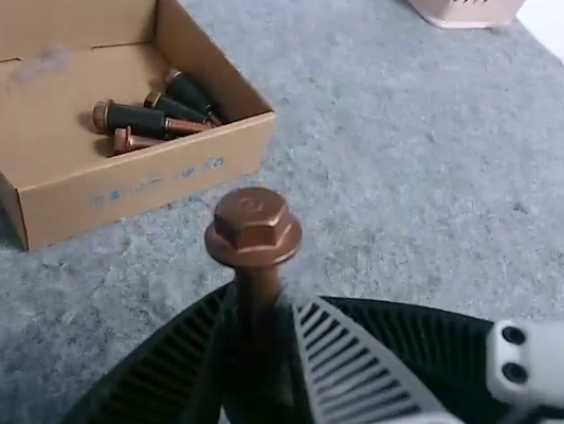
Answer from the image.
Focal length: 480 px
Relative to the camera, is the spot at [347, 370] nearer than the spot at [223, 48]? Answer yes or no.
=> Yes.
Relative to the camera, is the spot at [499, 183] nearer than the spot at [113, 0]? Answer yes or no.
=> No.
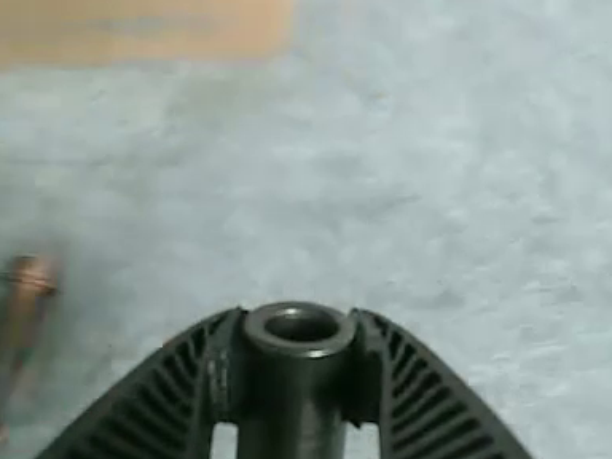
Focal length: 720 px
Relative to the camera, is the spot at [174, 405] nearer than the spot at [223, 134]? Answer yes or no.
=> Yes.
